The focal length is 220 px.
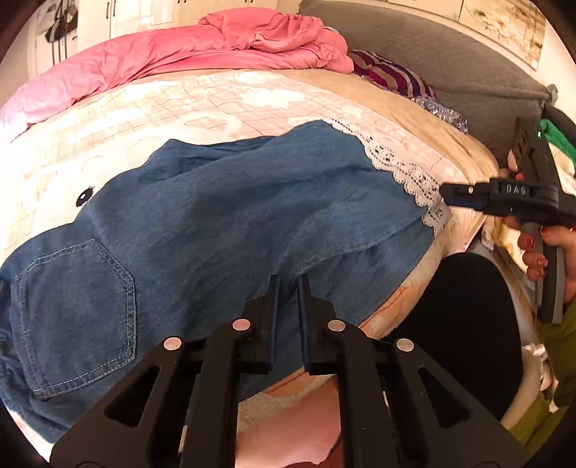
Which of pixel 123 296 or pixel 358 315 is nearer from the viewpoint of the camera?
pixel 123 296

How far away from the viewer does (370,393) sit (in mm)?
44

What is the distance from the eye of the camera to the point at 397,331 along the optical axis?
18.7cm

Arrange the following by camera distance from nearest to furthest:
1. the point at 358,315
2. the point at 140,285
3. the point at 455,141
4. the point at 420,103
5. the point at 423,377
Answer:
the point at 423,377, the point at 140,285, the point at 358,315, the point at 455,141, the point at 420,103

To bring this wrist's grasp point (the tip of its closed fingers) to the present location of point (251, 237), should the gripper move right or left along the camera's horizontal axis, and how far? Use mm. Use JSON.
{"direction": "left", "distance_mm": 24}

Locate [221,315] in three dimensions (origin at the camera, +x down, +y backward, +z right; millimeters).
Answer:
(53, -124, -40)

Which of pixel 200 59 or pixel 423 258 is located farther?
pixel 200 59

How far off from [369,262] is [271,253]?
0.080 m

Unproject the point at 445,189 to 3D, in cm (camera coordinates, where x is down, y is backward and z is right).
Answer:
(-4.4, -19.5, 17.2)

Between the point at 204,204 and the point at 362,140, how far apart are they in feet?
0.741

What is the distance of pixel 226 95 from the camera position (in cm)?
37.8

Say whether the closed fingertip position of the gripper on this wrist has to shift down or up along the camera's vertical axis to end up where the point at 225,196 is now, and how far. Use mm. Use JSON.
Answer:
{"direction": "up", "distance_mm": 59}

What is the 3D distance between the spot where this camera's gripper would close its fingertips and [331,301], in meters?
0.038

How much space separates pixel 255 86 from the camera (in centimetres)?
44.5

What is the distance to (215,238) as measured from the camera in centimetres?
14.2

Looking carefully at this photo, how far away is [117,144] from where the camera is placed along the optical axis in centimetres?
23.7

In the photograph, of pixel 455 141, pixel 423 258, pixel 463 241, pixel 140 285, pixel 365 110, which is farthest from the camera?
pixel 455 141

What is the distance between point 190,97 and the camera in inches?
13.94

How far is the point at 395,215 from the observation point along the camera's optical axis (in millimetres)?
201

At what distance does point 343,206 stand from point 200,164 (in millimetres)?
135

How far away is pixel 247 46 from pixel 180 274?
85.8cm

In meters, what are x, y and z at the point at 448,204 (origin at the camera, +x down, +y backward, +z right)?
(-0.029, -0.204, 0.183)

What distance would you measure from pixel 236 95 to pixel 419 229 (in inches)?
16.31

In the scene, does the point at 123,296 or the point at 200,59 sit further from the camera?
the point at 200,59

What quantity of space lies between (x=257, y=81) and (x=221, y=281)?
1.804 ft

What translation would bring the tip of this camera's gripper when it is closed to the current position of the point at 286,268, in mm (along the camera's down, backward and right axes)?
(-10, -13, -1)

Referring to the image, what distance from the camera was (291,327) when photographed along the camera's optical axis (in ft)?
0.428
